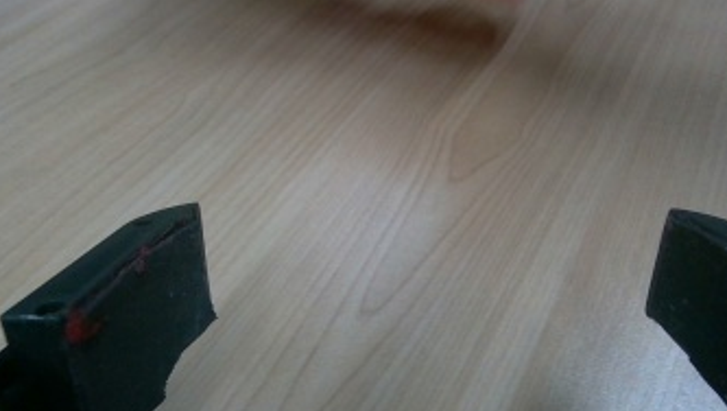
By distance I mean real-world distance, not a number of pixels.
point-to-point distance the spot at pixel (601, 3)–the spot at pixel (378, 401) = 0.22 meters
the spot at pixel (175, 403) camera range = 0.13 meters
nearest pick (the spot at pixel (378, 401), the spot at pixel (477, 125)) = The spot at pixel (378, 401)
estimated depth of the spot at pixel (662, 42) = 0.21 meters
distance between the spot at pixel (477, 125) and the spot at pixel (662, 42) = 0.10 meters
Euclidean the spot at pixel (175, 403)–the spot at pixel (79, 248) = 0.07 meters
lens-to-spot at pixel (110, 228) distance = 0.18 meters
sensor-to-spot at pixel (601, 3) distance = 0.23 meters
